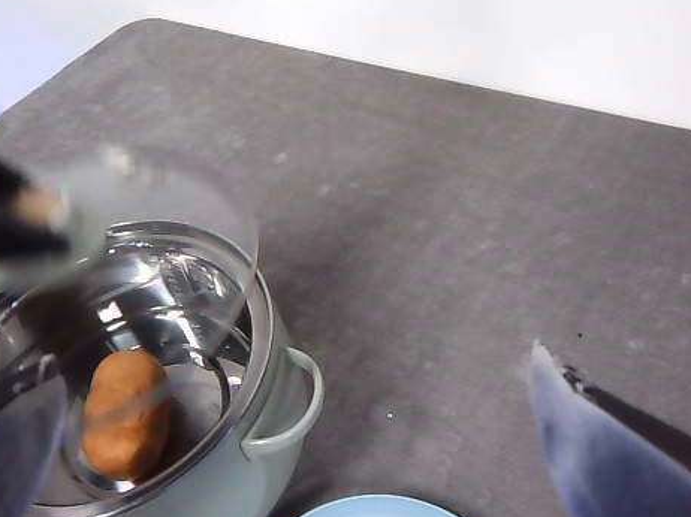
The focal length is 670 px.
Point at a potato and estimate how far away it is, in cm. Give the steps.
Location: (127, 410)
Edge pixels: (118, 482), (135, 350)
Size in the image = √((135 − 118)² + (482 − 350)²) = 133 px
Real size ≈ 8.9 cm
Distance = focal length × real size ÷ size in the image = 670 × 8.9 ÷ 133 = 44.8 cm
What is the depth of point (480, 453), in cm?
49.3
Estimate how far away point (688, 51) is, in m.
0.633
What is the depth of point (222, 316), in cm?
52.5
